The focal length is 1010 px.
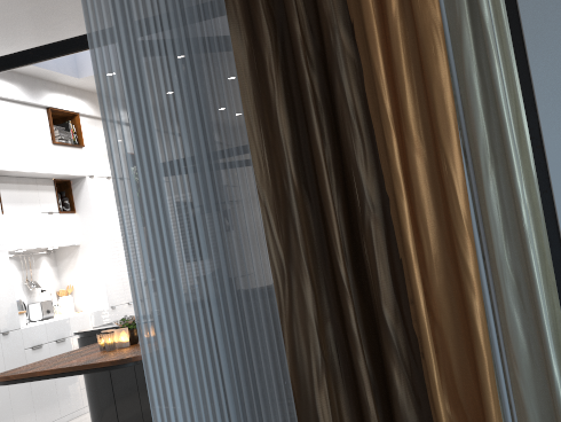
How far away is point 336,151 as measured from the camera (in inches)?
126

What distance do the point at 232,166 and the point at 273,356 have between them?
627mm

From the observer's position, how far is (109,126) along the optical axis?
3408 millimetres

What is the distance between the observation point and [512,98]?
10.2 feet

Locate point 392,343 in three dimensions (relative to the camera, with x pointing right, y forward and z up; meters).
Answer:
(0.33, 3.11, -0.40)

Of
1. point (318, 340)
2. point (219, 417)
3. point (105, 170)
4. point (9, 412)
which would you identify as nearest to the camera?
point (318, 340)

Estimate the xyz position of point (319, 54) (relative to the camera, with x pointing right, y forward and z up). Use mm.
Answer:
(121, 3215, 489)

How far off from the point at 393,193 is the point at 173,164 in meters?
0.74

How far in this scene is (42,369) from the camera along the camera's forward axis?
5.83 metres

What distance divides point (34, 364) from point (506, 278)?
4.10 meters

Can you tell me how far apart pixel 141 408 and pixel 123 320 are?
1283mm

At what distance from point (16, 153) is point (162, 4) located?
634cm

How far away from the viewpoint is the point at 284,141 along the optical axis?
3.15 m

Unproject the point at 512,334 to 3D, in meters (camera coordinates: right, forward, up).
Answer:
(0.68, 3.06, -0.36)

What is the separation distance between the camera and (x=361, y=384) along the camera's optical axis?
10.1 ft

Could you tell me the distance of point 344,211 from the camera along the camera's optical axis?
10.5ft

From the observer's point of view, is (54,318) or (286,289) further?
(54,318)

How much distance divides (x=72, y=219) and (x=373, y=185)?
8030mm

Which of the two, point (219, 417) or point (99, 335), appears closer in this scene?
point (219, 417)

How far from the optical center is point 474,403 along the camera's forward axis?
3066 millimetres

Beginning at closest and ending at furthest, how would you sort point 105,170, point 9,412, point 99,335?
point 99,335, point 9,412, point 105,170

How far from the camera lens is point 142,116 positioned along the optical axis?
134 inches

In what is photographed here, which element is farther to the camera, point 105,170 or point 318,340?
point 105,170
